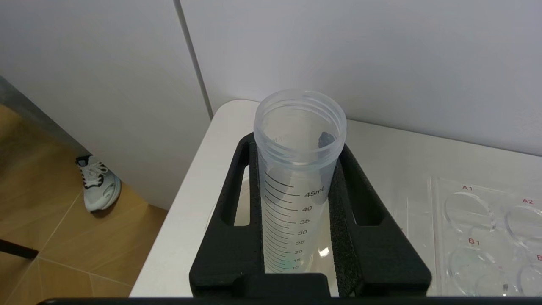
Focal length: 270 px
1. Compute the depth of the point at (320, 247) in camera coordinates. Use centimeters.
The camera is 24.7 cm from the point at (320, 247).
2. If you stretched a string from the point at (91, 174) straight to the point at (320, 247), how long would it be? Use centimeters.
Roughly 104.2 cm in a straight line.
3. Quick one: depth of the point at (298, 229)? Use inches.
Approximately 5.0 in.
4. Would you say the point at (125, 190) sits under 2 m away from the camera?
Yep.
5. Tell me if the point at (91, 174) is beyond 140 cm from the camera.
Nope.
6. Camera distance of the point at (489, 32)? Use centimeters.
Estimated at 19.9 cm.
